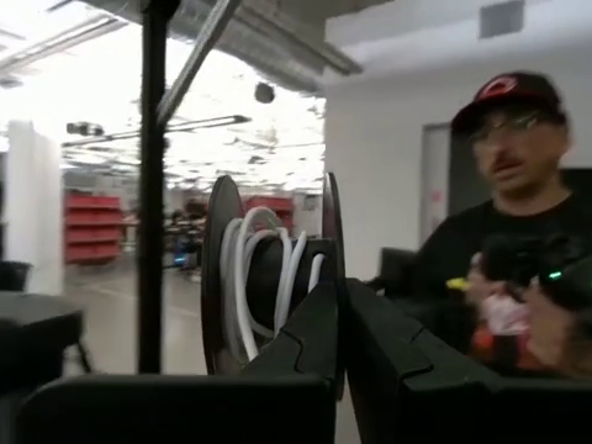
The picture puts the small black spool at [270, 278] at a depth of 0.12 m.
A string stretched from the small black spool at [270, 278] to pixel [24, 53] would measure 4.74 m.
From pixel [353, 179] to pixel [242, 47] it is 1.52 m.
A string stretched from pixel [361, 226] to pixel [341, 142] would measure 0.83 m.
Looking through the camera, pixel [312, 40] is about 3.17 m away.
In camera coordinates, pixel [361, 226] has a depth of 3.78 m.
